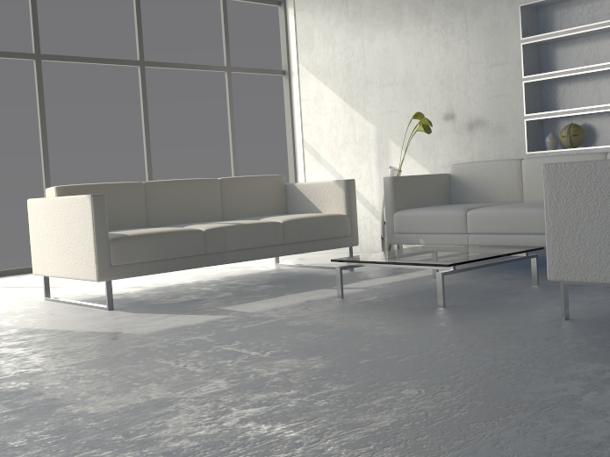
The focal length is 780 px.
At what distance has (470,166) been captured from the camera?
17.3 ft

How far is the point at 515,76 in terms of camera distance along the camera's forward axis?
5.23 meters

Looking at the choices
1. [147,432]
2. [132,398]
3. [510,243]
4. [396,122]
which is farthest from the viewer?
[396,122]

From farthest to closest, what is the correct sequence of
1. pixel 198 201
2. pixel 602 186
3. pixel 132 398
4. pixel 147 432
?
pixel 198 201 → pixel 602 186 → pixel 132 398 → pixel 147 432

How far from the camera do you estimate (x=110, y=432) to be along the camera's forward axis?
1.89 m

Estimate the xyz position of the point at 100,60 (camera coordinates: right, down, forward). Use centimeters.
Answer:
(-175, -144, 664)

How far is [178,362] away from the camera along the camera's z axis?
2.62 meters

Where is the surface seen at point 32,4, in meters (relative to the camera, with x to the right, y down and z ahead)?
(-2.20, -1.80, 6.24)

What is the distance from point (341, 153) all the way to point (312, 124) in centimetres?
44

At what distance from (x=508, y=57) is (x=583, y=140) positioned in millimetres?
754

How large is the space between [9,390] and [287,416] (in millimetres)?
964

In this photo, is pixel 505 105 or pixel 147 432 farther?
pixel 505 105

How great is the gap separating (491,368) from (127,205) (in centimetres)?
290

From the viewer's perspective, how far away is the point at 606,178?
8.90 ft

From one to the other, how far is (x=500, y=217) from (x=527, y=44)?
1.46 metres

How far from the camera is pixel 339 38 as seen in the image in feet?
21.0

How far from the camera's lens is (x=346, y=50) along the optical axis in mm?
6365

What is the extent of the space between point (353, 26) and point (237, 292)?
290 centimetres

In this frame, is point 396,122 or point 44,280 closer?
point 44,280

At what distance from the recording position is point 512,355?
243cm

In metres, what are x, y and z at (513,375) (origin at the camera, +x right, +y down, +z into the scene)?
(0.58, 0.41, 2.19)

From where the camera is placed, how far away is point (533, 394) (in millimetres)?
1999

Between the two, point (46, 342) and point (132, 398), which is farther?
point (46, 342)
